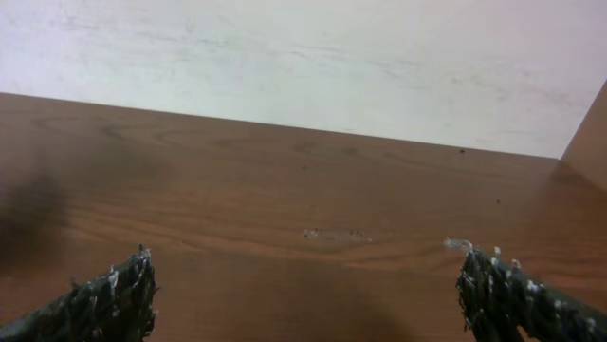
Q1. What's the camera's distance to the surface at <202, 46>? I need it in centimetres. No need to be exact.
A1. About 53 centimetres.

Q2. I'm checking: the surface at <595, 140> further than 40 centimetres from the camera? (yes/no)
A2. yes

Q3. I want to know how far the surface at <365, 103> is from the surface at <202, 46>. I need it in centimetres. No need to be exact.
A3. Somewhere around 31 centimetres.

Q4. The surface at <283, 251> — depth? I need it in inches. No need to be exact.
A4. 13 inches, roughly.

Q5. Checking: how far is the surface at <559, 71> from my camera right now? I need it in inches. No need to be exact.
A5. Maybe 22 inches.

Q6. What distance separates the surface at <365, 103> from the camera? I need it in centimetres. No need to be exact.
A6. 58 centimetres from the camera.

